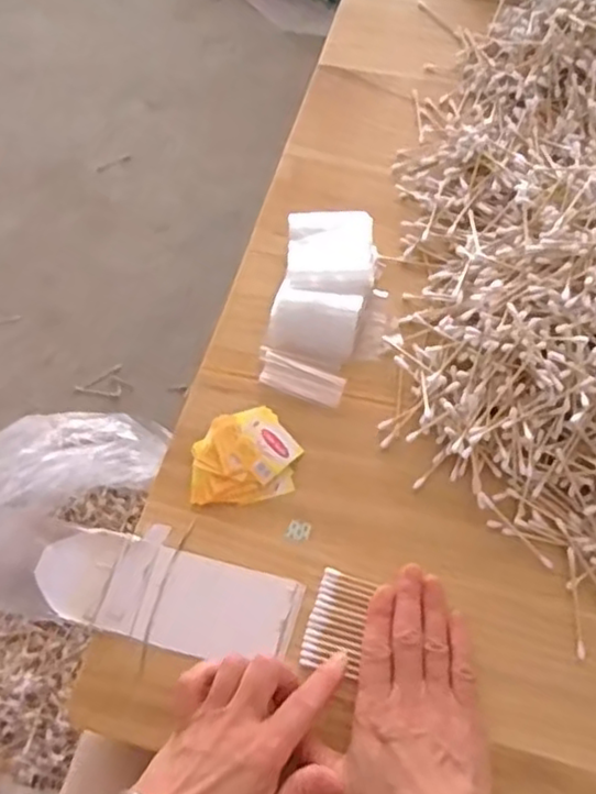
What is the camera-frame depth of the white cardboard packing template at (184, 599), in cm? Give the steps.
Edge pixels: (42, 551), (293, 626)
Actual size across the line of sight: about 17.5 cm
Size in pixels = sqrt((293 - 42)^2 + (626 - 551)^2) = 262 px
Focal length: about 710 px
Depth = focal length * actual size / size in pixels = 710 * 17.5 / 262 = 47.4 cm
